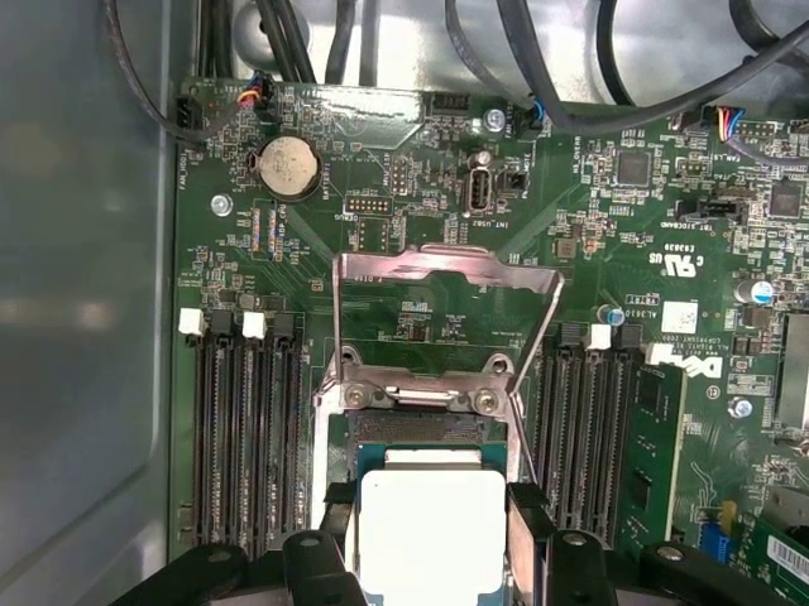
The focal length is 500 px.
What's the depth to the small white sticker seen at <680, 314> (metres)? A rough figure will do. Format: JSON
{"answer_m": 0.19}
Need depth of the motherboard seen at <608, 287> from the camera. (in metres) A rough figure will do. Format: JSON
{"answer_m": 0.18}
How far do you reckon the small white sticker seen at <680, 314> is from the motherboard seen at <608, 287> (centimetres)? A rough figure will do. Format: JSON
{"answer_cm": 3}
